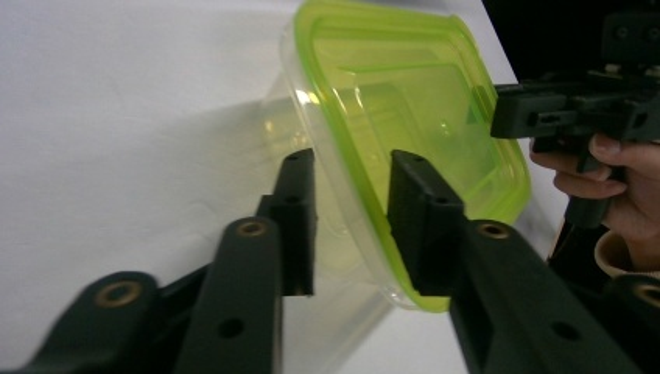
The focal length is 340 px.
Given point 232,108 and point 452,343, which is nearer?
point 232,108

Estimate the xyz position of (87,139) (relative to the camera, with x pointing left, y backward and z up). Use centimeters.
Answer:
(7.2, -10.0, 1.4)

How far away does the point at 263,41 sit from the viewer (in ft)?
0.524

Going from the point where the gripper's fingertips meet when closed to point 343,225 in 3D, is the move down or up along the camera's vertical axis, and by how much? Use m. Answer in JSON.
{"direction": "down", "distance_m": 0.022}

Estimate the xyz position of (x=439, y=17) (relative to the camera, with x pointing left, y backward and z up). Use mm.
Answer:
(-55, -168, 85)

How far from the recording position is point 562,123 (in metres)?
0.193

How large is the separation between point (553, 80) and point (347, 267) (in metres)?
0.213

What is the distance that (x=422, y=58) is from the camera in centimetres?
17.1

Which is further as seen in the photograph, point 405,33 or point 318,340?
point 405,33

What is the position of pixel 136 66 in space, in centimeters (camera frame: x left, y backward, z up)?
(6.7, -11.6, 4.2)

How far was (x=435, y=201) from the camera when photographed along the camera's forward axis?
0.254ft

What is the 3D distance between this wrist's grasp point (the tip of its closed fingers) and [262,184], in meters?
0.043

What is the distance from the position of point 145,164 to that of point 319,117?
60mm

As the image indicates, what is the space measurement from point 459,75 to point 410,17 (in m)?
0.052

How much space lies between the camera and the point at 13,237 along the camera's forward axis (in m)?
0.083

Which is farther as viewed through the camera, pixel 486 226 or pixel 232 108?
pixel 232 108

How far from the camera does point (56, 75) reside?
0.327 feet

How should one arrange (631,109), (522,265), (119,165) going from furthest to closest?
(631,109) → (119,165) → (522,265)

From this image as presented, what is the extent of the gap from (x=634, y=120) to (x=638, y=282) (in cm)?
16.6

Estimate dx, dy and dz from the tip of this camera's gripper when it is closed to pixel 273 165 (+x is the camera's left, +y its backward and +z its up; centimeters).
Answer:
(2.9, -3.5, 0.4)

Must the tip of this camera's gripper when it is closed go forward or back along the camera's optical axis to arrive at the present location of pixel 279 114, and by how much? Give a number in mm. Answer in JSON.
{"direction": "forward", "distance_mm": 39}

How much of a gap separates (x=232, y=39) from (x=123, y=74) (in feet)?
0.169

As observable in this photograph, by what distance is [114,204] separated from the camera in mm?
99

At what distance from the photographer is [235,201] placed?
0.413ft

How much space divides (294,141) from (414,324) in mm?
112

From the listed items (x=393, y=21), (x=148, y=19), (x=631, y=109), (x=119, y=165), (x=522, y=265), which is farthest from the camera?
(x=631, y=109)

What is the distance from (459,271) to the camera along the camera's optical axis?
0.247 ft
